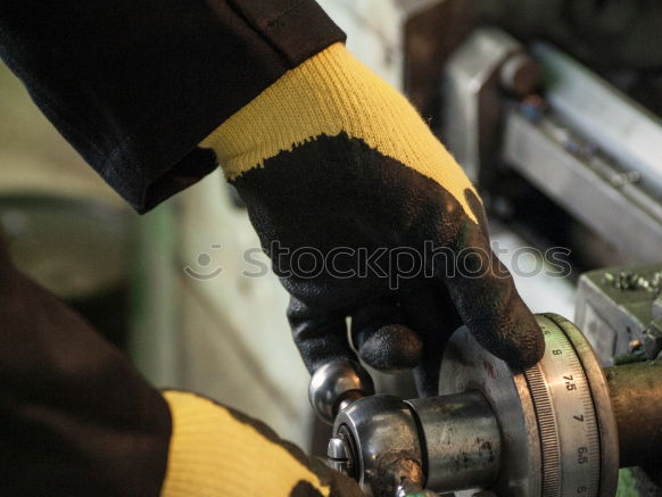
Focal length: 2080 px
What distance separates the metal dial with numbers @ 545,435 from the camera? Tell me briefly. -> About 0.887 m from the camera.
Please work out how wide the yellow and black work glove @ 367,222 is. Tell me briefly. -> Just about 0.097 m.
How much is the distance from the metal dial with numbers @ 545,435 to the yellow and black work glove @ 367,222? Answer in a sentence. -> It comes to 0.152 m.
In this picture, how far from the camera is the yellow and black work glove @ 367,222? Answer in a sentence. -> Its depth is about 0.980 m.
